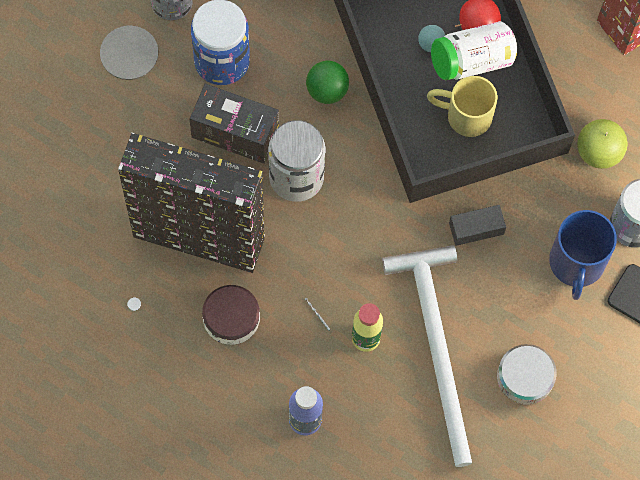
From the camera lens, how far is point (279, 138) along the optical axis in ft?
9.615

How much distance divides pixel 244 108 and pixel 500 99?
40.6 centimetres

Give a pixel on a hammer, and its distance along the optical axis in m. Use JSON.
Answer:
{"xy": [436, 337], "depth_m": 2.953}

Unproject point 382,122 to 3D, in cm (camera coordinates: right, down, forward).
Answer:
(9.6, -18.0, 306.4)

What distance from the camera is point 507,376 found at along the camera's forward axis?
292.6 cm

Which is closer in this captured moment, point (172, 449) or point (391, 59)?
point (172, 449)

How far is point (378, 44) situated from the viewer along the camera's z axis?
10.266ft

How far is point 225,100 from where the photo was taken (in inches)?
118.65

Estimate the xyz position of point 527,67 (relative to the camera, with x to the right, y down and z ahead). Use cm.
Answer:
(32.5, -27.0, 312.1)

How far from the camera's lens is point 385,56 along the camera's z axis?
312.3 cm

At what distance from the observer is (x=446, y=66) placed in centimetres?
299.6

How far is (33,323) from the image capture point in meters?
2.976

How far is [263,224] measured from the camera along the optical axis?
2954mm

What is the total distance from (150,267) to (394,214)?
1.244ft

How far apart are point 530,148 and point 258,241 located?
17.05 inches

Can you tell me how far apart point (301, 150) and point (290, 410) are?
0.383 metres

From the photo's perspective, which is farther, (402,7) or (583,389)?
(402,7)
